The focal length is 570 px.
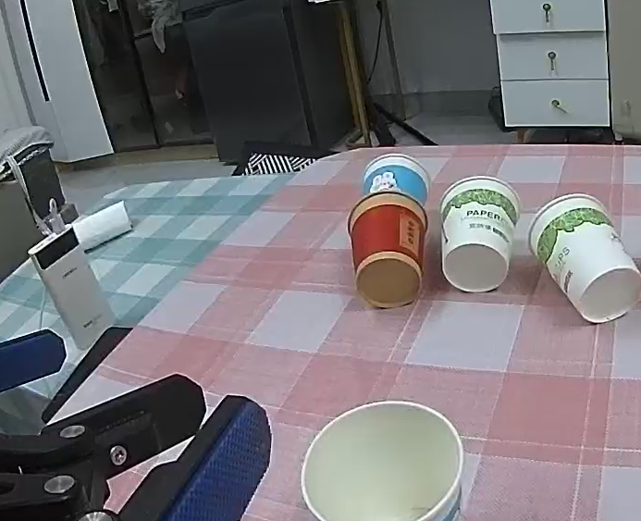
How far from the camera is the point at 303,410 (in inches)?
15.58

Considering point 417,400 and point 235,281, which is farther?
point 235,281

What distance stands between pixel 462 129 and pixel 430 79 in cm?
32.7

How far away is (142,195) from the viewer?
1.233m

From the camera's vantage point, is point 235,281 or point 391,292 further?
point 235,281

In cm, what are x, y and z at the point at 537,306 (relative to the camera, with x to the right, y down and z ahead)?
(16.7, 3.7, 41.6)

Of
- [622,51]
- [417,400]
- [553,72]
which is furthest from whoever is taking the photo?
[553,72]

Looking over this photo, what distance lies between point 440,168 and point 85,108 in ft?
10.306

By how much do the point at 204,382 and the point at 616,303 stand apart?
1.074 feet

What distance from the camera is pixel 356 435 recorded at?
0.266 m

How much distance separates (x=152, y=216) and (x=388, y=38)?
1.683 meters

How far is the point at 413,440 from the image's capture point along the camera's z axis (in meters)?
0.262

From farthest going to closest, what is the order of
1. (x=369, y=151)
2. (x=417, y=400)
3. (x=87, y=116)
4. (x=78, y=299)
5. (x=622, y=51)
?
(x=87, y=116)
(x=622, y=51)
(x=369, y=151)
(x=78, y=299)
(x=417, y=400)

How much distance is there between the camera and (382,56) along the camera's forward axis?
96.58 inches

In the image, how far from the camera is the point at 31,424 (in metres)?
0.751

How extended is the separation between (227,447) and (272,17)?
7.214 feet

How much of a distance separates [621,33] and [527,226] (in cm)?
134.4

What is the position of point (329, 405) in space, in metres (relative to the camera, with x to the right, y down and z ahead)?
(0.004, 0.101, 0.393)

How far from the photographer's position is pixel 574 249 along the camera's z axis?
375 mm

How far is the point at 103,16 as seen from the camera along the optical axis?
2801mm

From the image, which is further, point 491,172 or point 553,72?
point 553,72

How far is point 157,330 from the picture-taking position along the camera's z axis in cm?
54.7

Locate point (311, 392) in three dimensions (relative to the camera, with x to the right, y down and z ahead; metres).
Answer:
(-0.009, 0.095, 0.409)
